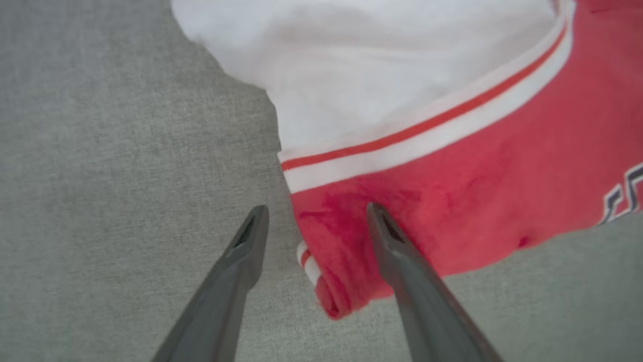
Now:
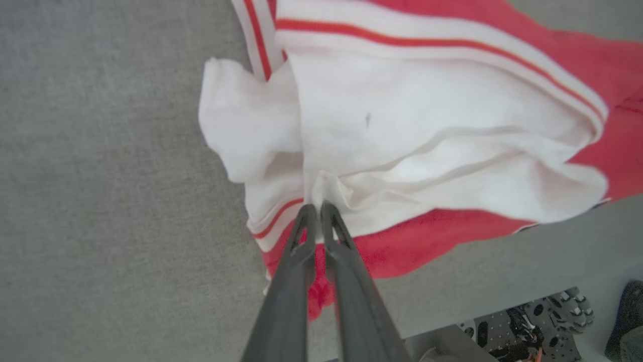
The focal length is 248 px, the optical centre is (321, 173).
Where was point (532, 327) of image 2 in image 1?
out of view
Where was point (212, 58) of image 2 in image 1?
moved
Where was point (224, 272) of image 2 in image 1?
out of view
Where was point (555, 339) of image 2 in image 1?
out of view
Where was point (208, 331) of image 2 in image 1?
out of view
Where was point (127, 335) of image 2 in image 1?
out of view
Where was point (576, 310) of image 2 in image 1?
out of view
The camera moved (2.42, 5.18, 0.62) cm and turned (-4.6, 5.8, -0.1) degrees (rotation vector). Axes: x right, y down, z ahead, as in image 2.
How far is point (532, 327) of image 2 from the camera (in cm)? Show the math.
Same point in image 1: out of view, so can't triangulate
Depth by eye ≈ 49.5 cm
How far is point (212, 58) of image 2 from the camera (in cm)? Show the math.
Same point in image 1: it moved, so can't triangulate
Depth by eye ≈ 10.9 cm
